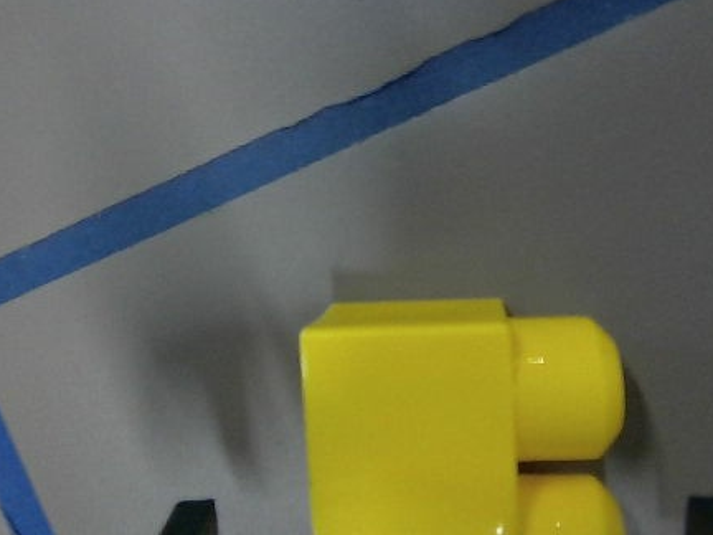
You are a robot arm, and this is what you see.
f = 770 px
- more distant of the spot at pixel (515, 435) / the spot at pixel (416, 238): The spot at pixel (416, 238).
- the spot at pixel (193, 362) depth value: 18 cm.
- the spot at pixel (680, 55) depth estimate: 15 cm.
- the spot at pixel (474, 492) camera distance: 14 cm.
